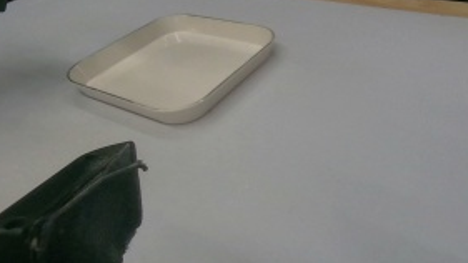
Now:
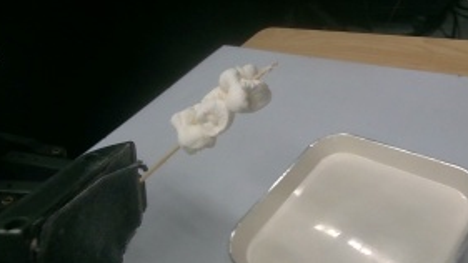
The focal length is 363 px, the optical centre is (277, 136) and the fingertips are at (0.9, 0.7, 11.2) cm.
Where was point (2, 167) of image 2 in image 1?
out of view
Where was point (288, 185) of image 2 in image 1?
[133, 44]
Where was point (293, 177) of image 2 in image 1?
[138, 38]
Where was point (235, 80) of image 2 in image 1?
out of view
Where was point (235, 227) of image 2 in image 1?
[76, 64]
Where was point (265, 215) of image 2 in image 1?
[109, 60]
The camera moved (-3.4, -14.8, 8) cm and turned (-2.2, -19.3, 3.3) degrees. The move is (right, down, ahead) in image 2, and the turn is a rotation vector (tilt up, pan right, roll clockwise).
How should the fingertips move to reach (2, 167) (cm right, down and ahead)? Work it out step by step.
Same point in image 1: out of view, so can't triangulate
Depth by eye ≈ 20.8 cm
Right of the camera = (x - centre x) · depth / focal length = (2 - 277) · 20.8 / 363 = -15.8 cm
Down from the camera = (y - centre y) · depth / focal length = (167 - 136) · 20.8 / 363 = 1.8 cm
From the fingertips = (right, down, depth) - fingertips = (-15.8, 1.8, 20.8) - (0.9, 0.7, 11.2) = (-16.7, 1.1, 9.6) cm
Would closing now pinch that exact spot? no
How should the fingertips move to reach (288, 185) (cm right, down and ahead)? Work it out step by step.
Same point in image 1: (133, 44)
Lens distortion: small
Without the rotation = (133, 44) rotated by (2.2, 19.3, -3.3) degrees = (256, 41)
Shift in y = 41 - 185 = -144 px
Pixels from centre = 41 - 136 = -95 px
Depth = (focal length · move down - pixels from centre · move ahead) / shift = (363 · (-14.8) - (-95) · 8) / (-144) = (-5372.4 - (-760)) / (-144) = -4612.4 / (-144) = 32.0 cm
Right of the camera = (x - centre x) · depth / focal length = (288 - 277) · 32.0 / 363 = 1.0 cm
Down from the camera = (y - centre y) · depth / focal length = (185 - 136) · 32.0 / 363 = 4.3 cm
From the fingertips = (right, down, depth) - fingertips = (1.0, 4.3, 32.0) - (0.9, 0.7, 11.2) = (0.1, 3.6, 20.8) cm
Would closing now pinch that exact spot? no
